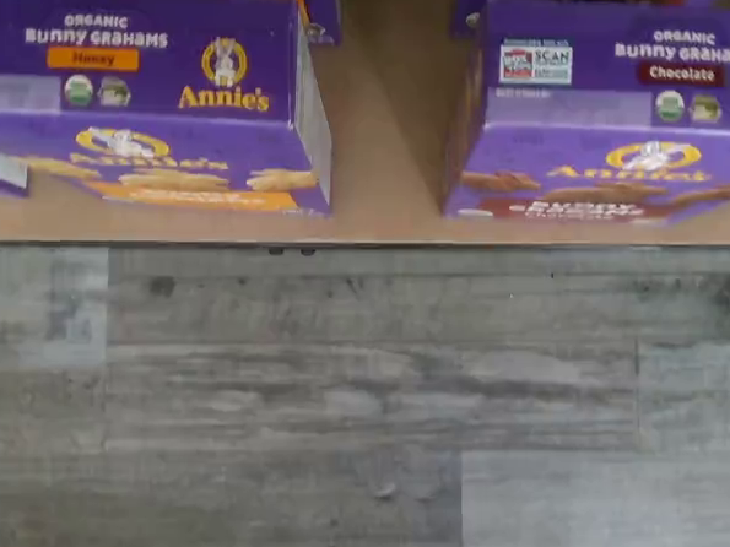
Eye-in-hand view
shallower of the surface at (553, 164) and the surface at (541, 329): The surface at (553, 164).
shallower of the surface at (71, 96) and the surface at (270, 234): The surface at (71, 96).
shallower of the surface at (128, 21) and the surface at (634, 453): The surface at (128, 21).
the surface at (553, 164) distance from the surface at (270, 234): 0.207 metres.
